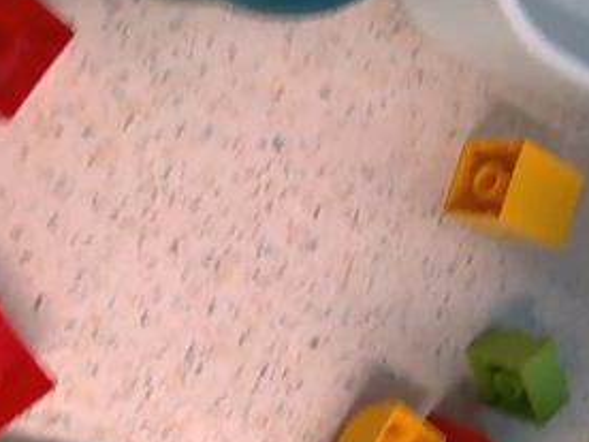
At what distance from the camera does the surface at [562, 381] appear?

Approximately 337 mm

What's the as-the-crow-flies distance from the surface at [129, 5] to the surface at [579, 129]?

Approximately 213 mm

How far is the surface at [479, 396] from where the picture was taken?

Approximately 355 mm

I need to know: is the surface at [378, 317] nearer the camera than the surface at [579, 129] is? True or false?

True

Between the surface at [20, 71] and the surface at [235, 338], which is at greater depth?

The surface at [235, 338]

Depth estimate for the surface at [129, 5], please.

Approximately 259 mm

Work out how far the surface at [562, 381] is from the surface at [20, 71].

Approximately 239 mm

